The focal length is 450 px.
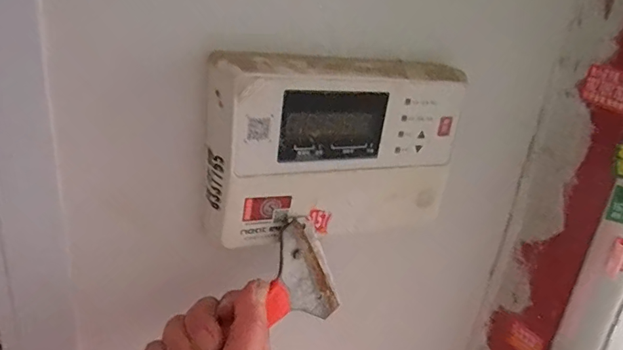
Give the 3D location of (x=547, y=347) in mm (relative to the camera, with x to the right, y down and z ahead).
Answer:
(222, 162, 425)

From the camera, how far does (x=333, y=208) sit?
322 mm

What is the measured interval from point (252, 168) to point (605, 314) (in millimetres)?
343

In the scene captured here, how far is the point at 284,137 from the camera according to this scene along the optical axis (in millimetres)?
283

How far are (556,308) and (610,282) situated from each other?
53 mm

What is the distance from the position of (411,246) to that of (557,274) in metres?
0.235

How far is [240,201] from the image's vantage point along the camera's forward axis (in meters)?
0.288

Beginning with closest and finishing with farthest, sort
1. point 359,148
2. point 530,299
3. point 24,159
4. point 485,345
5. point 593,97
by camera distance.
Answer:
point 24,159
point 359,148
point 593,97
point 530,299
point 485,345

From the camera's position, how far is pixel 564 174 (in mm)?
400

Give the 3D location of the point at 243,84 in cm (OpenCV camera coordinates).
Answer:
(-3.9, -5.2, 25.7)

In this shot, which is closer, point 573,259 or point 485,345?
point 573,259

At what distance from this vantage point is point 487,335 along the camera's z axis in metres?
0.491

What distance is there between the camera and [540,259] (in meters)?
0.427

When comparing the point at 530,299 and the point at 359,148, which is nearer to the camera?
the point at 359,148

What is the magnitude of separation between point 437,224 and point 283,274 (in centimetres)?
34.3

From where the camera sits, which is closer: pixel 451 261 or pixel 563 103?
pixel 563 103

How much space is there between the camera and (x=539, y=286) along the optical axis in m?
0.430

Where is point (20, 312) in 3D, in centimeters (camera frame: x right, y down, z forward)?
(-18.7, 8.9, 29.0)

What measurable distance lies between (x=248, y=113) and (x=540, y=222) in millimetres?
310

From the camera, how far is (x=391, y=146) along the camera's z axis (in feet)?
1.048

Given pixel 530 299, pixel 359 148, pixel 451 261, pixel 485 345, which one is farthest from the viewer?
pixel 451 261

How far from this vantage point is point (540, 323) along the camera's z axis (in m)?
0.430

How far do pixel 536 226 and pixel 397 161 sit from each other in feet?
0.634
